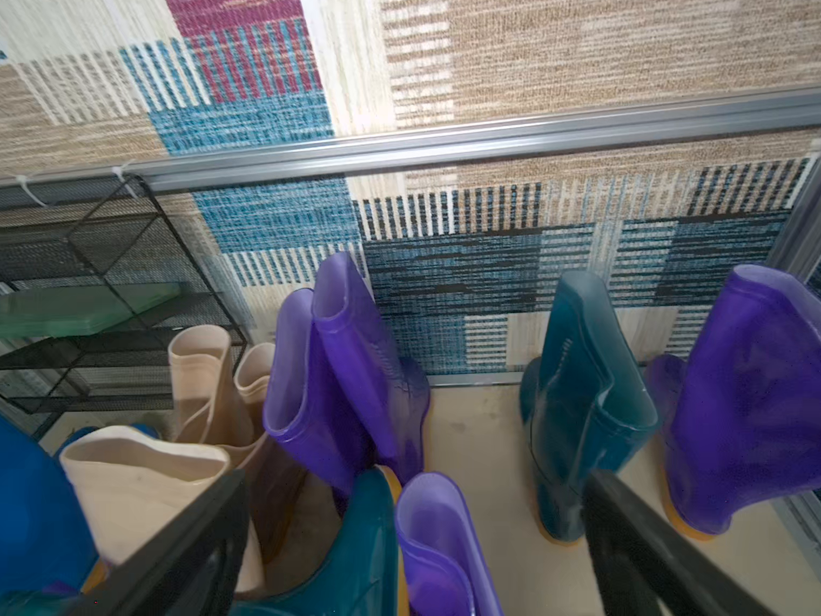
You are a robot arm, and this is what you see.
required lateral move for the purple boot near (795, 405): right
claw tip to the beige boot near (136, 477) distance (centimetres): 27
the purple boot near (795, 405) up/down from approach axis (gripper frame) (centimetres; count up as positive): -13
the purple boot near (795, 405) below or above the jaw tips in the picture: above
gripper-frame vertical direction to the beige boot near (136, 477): down
